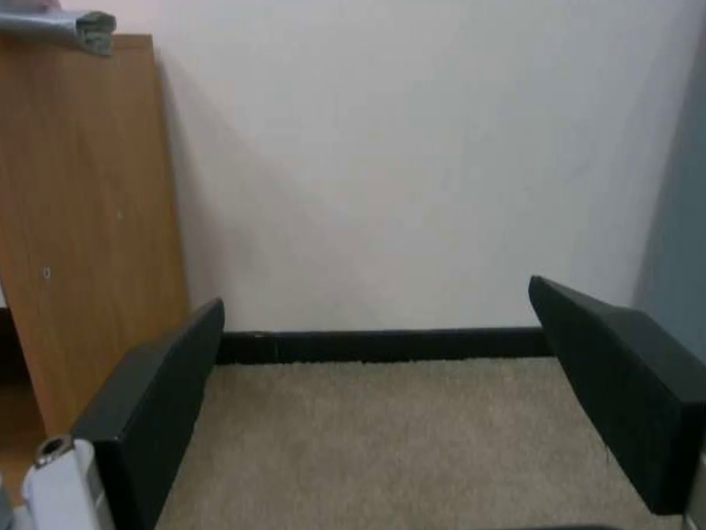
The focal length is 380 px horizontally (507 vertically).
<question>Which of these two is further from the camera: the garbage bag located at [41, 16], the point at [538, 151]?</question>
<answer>The point at [538, 151]</answer>
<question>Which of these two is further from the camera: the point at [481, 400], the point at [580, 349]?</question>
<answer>The point at [481, 400]</answer>
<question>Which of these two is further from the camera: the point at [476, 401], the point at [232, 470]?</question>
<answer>The point at [476, 401]</answer>
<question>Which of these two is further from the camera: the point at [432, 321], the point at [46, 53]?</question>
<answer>The point at [432, 321]</answer>
